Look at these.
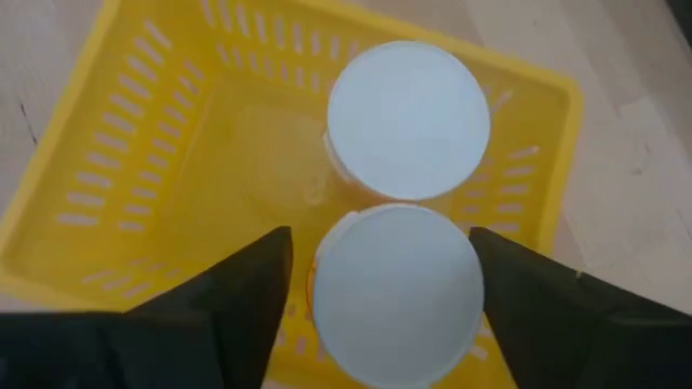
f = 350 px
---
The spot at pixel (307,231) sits 153 mm from the camera.
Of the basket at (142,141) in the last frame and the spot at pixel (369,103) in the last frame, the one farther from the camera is the basket at (142,141) in the last frame.
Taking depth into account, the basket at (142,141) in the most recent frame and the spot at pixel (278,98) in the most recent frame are 59 mm apart.
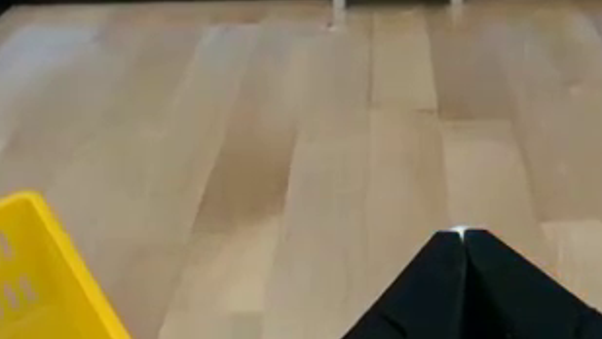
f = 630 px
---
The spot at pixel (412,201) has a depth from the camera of 353 mm.
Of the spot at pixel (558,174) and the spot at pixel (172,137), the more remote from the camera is the spot at pixel (172,137).
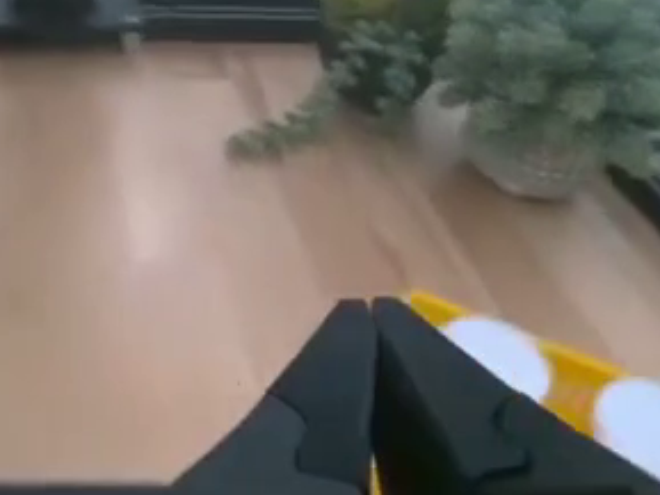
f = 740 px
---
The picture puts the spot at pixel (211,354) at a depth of 344 mm.
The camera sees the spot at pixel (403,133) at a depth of 521 mm.
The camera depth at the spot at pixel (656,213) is 489 mm.
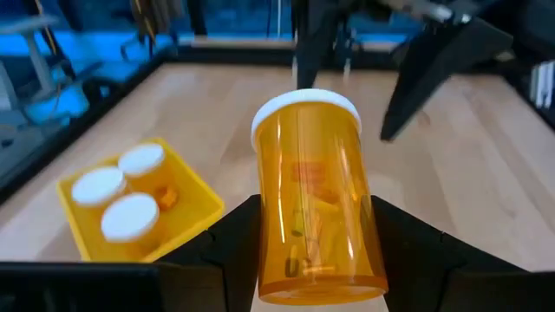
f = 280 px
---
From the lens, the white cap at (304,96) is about 105 mm away.
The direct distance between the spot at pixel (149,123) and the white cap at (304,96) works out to 424 mm.
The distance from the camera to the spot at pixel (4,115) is 1768 mm.
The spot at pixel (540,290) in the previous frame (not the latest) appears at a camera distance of 421 mm.
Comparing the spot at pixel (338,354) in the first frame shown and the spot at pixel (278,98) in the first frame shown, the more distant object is the spot at pixel (278,98) in the first frame shown.
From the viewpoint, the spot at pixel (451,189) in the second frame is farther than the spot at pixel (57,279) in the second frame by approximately 56 mm.
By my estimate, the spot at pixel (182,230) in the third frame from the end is 353 mm from the camera.
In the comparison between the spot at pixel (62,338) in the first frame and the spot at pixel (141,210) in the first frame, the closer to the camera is the spot at pixel (62,338) in the first frame.
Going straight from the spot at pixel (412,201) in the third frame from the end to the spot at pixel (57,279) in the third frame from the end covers 181 mm.
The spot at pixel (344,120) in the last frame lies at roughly 105 mm from the camera.
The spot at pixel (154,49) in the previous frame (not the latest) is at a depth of 547 mm.
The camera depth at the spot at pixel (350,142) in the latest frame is 102 mm.
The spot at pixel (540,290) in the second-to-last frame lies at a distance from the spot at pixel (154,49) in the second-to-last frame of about 330 mm.
